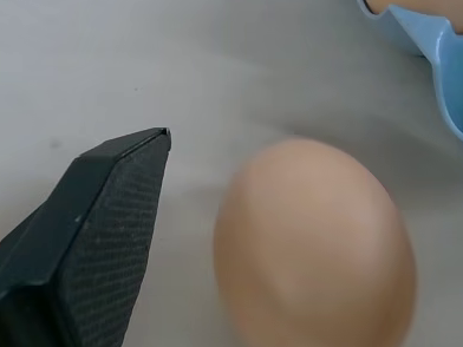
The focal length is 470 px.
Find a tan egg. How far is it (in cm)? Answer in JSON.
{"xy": [315, 275], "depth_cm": 7.8}
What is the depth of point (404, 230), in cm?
9.3
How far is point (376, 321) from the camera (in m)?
0.079
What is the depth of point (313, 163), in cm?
9.1
